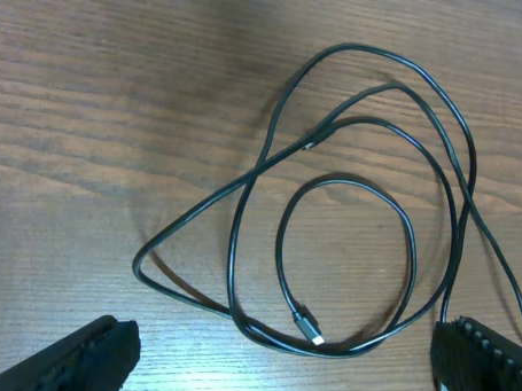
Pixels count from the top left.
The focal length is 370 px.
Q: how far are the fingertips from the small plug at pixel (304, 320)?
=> around 7.5in
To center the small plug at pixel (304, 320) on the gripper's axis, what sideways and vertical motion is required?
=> 0.5in right, then 5.0in down
